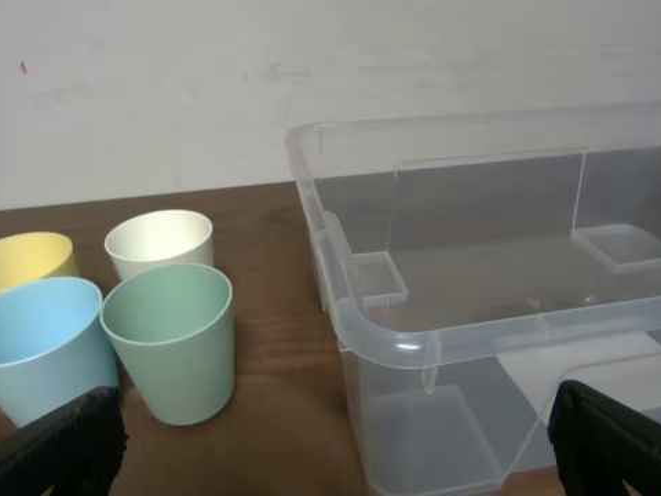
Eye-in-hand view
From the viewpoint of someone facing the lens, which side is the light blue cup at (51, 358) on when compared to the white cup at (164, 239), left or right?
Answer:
right
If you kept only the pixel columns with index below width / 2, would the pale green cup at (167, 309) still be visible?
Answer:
yes
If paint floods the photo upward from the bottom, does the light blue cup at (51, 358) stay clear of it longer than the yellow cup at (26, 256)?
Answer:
no
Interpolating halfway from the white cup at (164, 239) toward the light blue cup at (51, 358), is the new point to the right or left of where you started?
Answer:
left
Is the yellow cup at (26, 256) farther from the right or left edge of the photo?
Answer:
right
